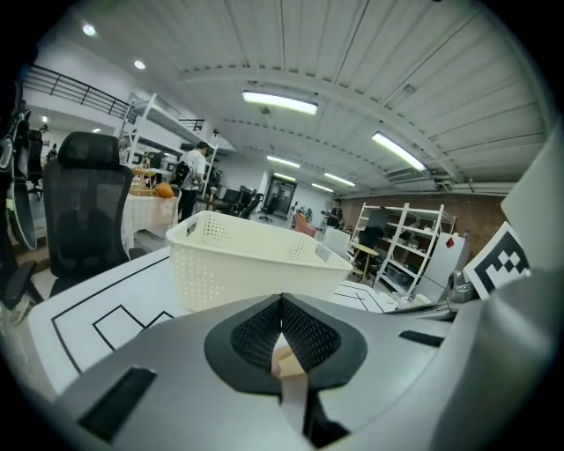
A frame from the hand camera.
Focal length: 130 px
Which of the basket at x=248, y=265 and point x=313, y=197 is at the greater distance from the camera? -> Point x=313, y=197, I'd say.
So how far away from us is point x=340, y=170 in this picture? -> Roughly 449.4 cm.
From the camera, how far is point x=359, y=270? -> Around 229.9 cm.
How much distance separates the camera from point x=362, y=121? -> 179.1 cm.
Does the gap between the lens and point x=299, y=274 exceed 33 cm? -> Nope
